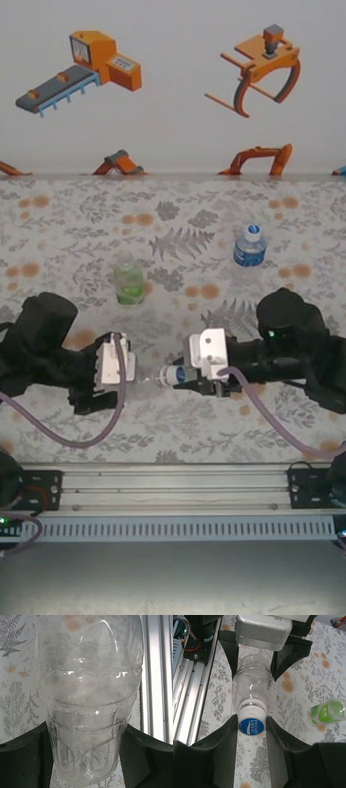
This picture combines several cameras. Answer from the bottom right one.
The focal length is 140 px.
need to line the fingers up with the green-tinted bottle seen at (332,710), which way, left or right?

That's right.

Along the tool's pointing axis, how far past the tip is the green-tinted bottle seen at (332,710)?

I'd say 0.139 metres.

